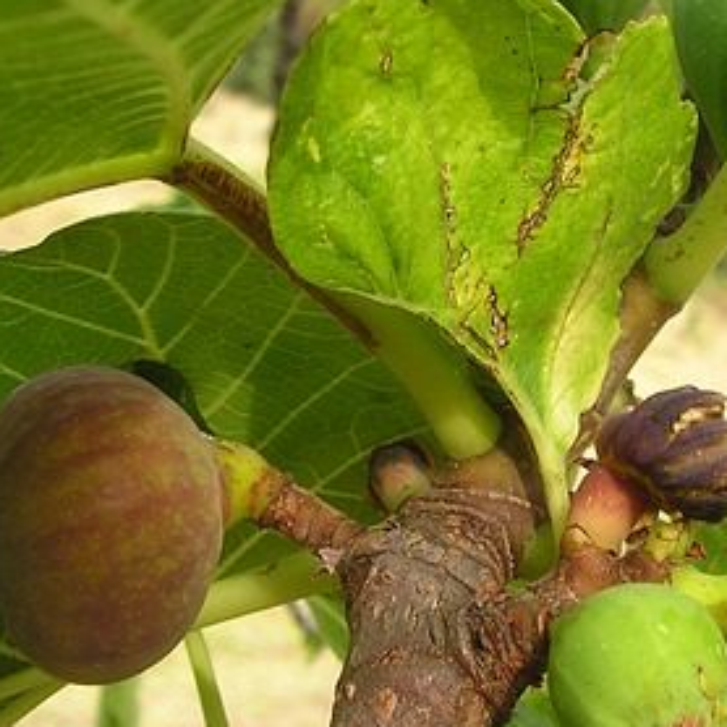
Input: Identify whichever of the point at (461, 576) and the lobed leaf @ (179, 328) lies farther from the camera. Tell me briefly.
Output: I'd go with the lobed leaf @ (179, 328).
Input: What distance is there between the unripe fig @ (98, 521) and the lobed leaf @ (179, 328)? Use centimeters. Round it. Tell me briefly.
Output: The distance is about 10 centimetres.
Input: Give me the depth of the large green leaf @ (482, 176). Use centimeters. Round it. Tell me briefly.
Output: Its depth is about 43 centimetres.
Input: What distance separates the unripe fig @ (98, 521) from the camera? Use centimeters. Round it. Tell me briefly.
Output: 40 centimetres from the camera.
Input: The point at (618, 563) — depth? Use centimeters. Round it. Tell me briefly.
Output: Close to 44 centimetres.
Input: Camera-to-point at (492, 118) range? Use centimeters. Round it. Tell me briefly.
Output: The depth is 43 centimetres.
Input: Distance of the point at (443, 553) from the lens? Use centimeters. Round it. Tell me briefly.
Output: Roughly 42 centimetres.
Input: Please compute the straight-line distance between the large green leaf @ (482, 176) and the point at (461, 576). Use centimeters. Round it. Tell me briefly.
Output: I'd say 6 centimetres.
